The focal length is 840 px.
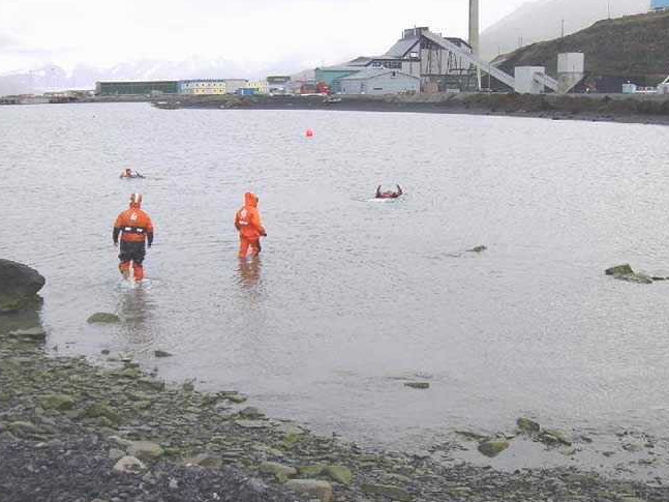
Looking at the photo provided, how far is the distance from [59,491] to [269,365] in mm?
6980

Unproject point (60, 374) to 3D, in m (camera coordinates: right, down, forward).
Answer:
(-4.03, 1.81, 12.35)

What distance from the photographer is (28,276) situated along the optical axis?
17.1 m

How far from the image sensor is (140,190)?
41.2 m

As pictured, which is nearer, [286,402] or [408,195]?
[286,402]

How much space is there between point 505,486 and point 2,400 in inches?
245

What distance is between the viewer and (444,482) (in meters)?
9.03

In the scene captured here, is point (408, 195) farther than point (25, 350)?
Yes

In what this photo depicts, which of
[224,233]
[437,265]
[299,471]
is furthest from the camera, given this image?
[224,233]

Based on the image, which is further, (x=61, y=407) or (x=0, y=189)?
(x=0, y=189)

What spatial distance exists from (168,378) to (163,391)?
0.86 meters

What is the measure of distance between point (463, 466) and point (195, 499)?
12.8ft

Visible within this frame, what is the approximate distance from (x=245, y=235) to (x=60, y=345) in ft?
26.2

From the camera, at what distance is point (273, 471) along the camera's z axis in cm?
872

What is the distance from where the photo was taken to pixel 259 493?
707cm

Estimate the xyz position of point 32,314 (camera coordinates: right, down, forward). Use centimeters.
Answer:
(-601, 126, 1669)

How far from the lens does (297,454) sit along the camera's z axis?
9.67 m

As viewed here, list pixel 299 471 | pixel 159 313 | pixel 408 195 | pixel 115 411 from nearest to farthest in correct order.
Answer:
pixel 299 471
pixel 115 411
pixel 159 313
pixel 408 195

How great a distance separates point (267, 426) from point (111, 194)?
3128 cm

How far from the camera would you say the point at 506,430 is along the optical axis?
11.1 metres

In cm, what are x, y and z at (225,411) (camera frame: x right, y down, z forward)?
(-145, 214, 1126)

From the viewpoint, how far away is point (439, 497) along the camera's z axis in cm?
856

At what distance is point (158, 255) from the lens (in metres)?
23.4
